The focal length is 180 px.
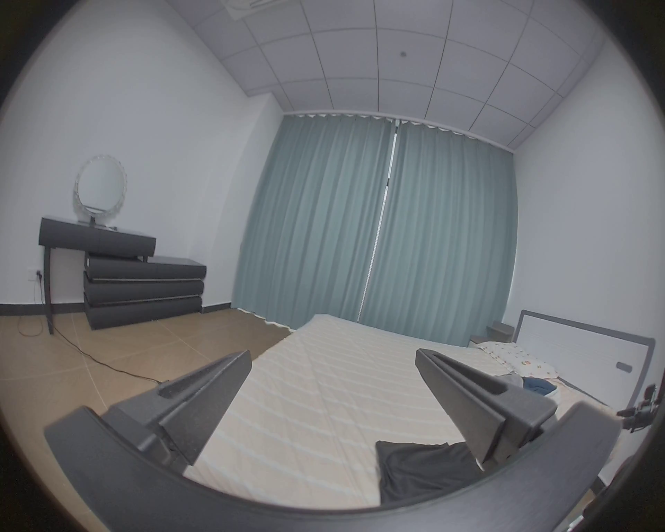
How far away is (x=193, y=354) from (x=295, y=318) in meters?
1.101

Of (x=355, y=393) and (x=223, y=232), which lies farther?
(x=223, y=232)

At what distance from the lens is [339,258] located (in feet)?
6.174

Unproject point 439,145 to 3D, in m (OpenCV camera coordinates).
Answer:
(1.321, -1.467, 1.722)

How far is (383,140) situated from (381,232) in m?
1.183

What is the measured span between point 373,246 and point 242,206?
163.4 centimetres

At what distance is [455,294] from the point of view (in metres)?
1.624

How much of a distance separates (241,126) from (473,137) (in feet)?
9.819

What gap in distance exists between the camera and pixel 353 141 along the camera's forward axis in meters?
1.931

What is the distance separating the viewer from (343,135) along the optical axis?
6.434 feet

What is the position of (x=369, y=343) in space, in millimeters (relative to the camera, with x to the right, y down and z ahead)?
(260, 522, 1142)

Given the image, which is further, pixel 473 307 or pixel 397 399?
pixel 473 307

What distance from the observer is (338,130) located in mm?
1980

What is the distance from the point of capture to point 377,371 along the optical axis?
779 millimetres

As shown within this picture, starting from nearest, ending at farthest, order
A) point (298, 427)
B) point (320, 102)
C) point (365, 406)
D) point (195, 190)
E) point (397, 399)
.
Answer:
point (298, 427) < point (365, 406) < point (397, 399) < point (195, 190) < point (320, 102)

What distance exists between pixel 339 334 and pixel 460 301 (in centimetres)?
135.5

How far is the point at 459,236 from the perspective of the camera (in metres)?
1.643

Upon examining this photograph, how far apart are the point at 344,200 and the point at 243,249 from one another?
4.515 feet

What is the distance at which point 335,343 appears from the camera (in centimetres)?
102.5

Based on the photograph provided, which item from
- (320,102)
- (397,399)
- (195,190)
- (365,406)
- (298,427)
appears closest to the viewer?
(298,427)

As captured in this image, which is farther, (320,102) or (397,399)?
(320,102)

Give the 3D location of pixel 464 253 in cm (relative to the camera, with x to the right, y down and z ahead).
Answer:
(140.5, -13.8, 162.3)

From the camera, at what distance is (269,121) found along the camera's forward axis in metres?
1.950
